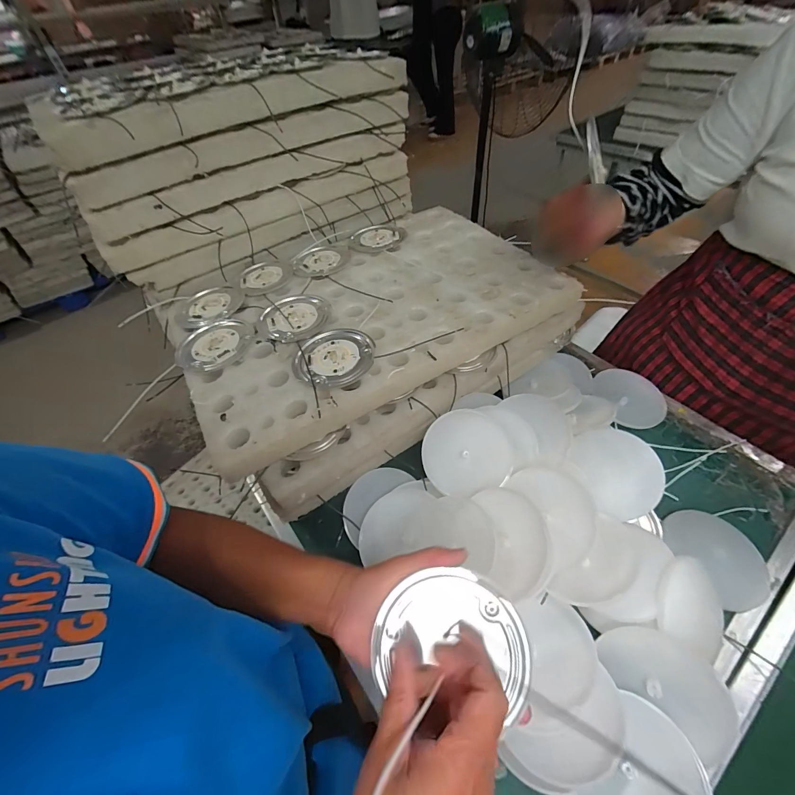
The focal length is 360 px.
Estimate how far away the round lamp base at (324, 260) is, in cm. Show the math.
Endpoints: (292, 268), (349, 254)
Real span: about 10.2 cm
Span in the image = sqrt((349 - 292)^2 + (268 - 254)^2) = 59 px
Depth = focal length * real span / span in the image = 360 * 10.2 / 59 = 62.2 cm
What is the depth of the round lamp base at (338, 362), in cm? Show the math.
Endpoints: (294, 359), (374, 359)
Real span: about 10.2 cm
Span in the image = 374 - 294 = 80 px
Depth = focal length * real span / span in the image = 360 * 10.2 / 80 = 45.9 cm
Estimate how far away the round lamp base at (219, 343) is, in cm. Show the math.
Endpoints: (178, 365), (252, 328)
Real span: about 11.5 cm
Span in the image = sqrt((252 - 178)^2 + (365 - 328)^2) = 83 px
Depth = focal length * real span / span in the image = 360 * 11.5 / 83 = 49.9 cm
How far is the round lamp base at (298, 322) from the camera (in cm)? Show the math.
Endpoints: (259, 318), (327, 318)
Real span: about 9.9 cm
Span in the image = 327 - 259 = 68 px
Depth = focal length * real span / span in the image = 360 * 9.9 / 68 = 52.4 cm
